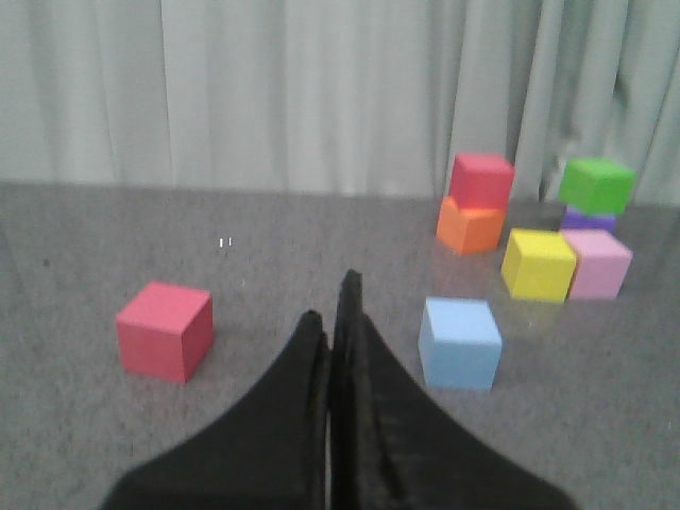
If the column index for the purple cube at x=575, y=220 were accidentally copied from the pink-red cube at x=164, y=326, would it be too large or too small, with columns numbered left to right? Format: JSON -> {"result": "too small"}
Which sits closer to the frame's left border: the purple cube at x=575, y=220 or the pink-red cube at x=164, y=326? Format: JSON -> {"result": "the pink-red cube"}
Is it correct to say that the purple cube at x=575, y=220 sits farther from the camera than the pink-red cube at x=164, y=326? Format: JSON -> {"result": "yes"}
In a coordinate system for this image where y increases upward, would the pink-red cube at x=164, y=326 get a lower y value than the purple cube at x=575, y=220? Format: JSON -> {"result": "yes"}
